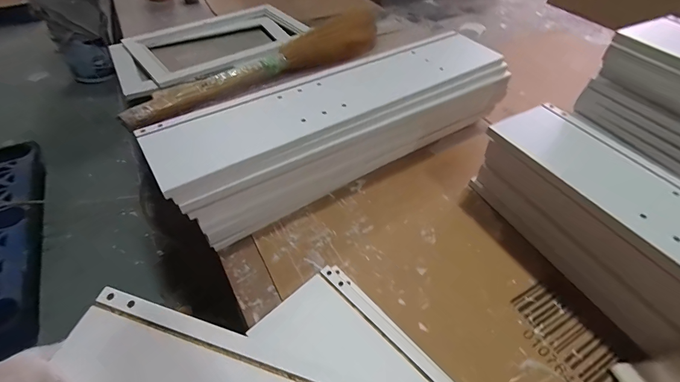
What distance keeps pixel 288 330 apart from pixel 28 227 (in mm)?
1299

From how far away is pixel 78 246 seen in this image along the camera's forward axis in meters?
1.336

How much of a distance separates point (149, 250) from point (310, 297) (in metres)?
1.192

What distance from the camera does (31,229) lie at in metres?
1.167

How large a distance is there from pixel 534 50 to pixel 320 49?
1.687 ft

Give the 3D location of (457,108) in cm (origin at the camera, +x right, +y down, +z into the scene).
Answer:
(18.8, -13.3, 55.1)

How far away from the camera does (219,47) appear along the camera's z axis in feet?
3.064

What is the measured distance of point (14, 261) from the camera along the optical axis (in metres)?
1.121

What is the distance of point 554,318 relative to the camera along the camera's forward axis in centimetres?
41.1

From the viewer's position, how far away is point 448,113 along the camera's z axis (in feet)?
1.800

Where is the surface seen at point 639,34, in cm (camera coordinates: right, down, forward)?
(36.4, -19.1, 41.9)

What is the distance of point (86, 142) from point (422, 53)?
1.666 metres

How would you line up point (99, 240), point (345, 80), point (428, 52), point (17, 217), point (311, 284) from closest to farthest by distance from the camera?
point (311, 284)
point (345, 80)
point (428, 52)
point (17, 217)
point (99, 240)

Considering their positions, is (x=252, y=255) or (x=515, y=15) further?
(x=515, y=15)

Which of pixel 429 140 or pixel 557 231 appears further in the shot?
pixel 429 140

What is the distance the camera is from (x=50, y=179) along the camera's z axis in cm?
150.5

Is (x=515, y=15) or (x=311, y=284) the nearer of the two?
(x=311, y=284)

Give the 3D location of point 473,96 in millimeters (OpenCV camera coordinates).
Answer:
(216, -153, 556)

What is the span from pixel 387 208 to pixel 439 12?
0.835m

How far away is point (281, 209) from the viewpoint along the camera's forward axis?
48.5cm

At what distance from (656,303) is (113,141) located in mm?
1959

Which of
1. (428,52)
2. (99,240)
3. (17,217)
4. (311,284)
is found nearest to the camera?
(311,284)

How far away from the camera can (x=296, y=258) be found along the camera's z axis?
0.458 m
